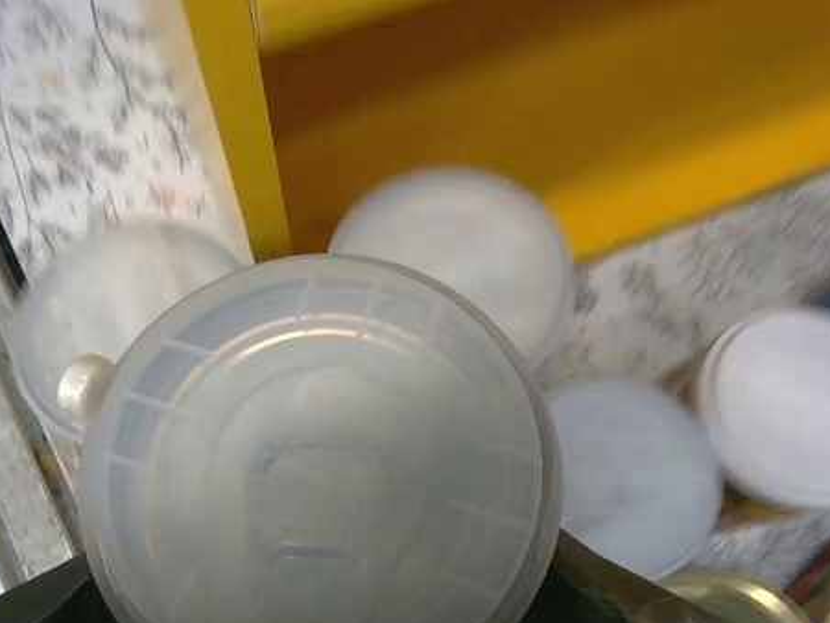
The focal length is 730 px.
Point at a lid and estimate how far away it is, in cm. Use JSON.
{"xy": [320, 476], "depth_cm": 9.9}
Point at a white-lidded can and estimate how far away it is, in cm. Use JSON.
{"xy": [799, 397], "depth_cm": 22.7}
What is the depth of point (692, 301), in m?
0.32
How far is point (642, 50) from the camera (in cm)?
34.8
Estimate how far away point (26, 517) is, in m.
0.30
